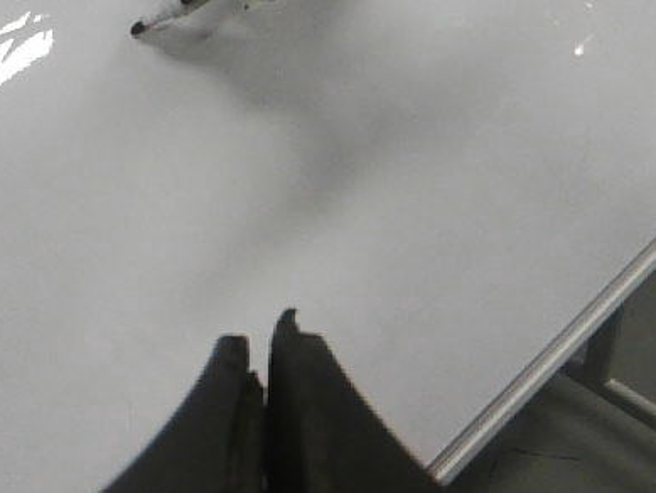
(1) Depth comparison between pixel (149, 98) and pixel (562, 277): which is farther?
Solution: pixel (562, 277)
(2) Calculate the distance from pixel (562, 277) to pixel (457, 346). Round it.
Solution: about 10 cm
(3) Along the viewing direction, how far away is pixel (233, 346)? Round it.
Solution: about 12 cm
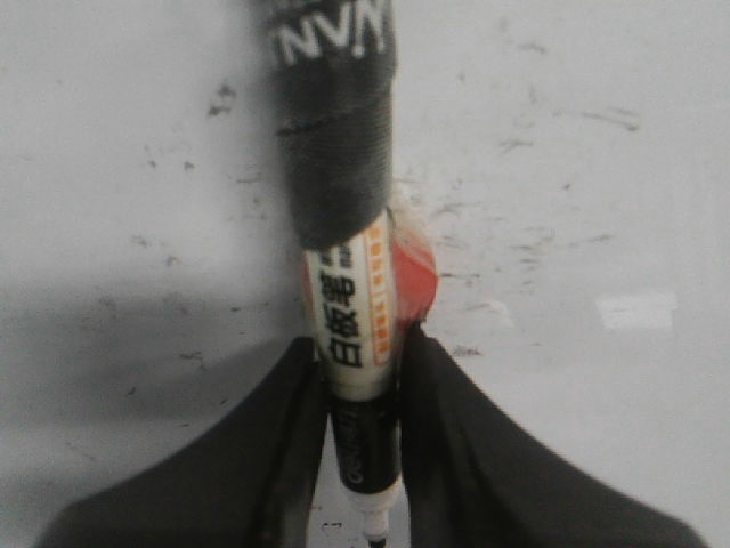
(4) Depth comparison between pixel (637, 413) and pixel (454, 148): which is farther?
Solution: pixel (637, 413)
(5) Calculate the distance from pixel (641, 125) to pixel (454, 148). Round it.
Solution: about 4 cm
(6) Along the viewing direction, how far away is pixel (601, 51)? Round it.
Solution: about 10 cm
